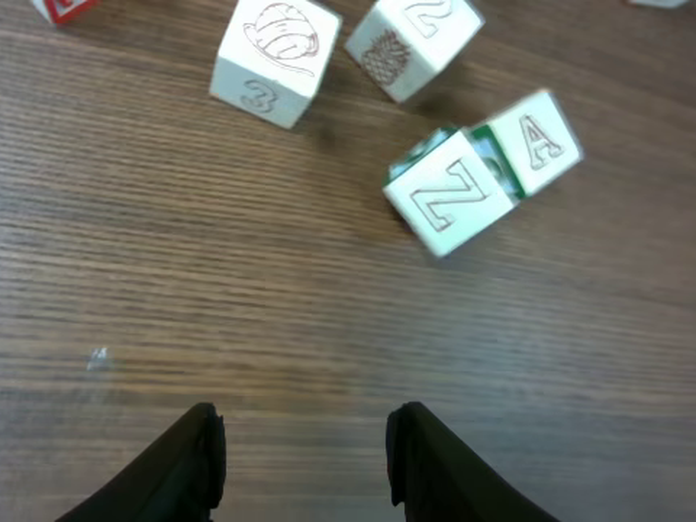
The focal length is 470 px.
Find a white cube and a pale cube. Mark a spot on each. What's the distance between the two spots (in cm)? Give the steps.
White cube: at (280, 35), depth ≈ 13.9 cm
Pale cube: at (445, 193), depth ≈ 15.6 cm
Gap across the image ≈ 7.0 cm
Depth gap = 15.6 - 13.9 = 1.7 cm
Distance = √(gap across the image² + depth gap²) = √(7.0² + 1.7²) = 7.2 cm
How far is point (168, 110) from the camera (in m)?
0.157
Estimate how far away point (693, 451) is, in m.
0.216
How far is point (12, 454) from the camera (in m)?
0.137
